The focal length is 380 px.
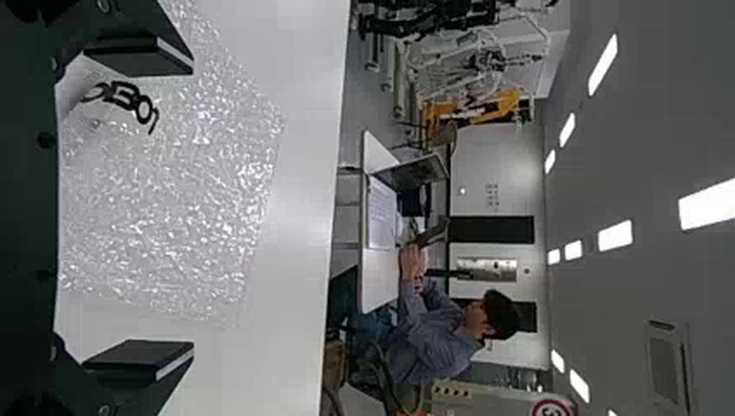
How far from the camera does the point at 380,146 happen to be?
4.546 feet

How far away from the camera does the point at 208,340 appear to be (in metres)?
0.36

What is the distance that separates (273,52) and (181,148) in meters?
0.24

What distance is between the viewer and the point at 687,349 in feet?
9.74

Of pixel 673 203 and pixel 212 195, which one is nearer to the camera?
pixel 212 195

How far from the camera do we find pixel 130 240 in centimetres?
25.8

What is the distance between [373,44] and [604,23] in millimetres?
3344

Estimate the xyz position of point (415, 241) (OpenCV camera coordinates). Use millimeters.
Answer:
(195, 163, 1733)

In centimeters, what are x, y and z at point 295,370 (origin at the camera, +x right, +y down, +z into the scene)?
(-11.0, 23.4, 53.7)

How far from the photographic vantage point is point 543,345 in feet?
23.44

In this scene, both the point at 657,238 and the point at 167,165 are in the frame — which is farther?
the point at 657,238

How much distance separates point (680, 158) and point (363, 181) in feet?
10.66

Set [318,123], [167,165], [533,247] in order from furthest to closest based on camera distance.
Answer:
[533,247]
[318,123]
[167,165]

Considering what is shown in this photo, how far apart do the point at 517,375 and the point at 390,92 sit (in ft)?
19.55

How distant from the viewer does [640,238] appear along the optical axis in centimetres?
377.2

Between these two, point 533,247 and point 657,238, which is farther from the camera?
point 533,247

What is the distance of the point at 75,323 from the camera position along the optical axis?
244 millimetres

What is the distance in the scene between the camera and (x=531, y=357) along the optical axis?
7.20 m

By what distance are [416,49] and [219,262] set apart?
5190 millimetres

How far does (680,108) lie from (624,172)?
3.704 feet

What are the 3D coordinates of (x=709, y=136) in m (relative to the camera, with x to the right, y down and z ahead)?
(2.491, -0.521, 2.758)

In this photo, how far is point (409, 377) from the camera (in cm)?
176.3

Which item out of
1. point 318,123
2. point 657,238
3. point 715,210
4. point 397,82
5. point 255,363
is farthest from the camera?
point 397,82
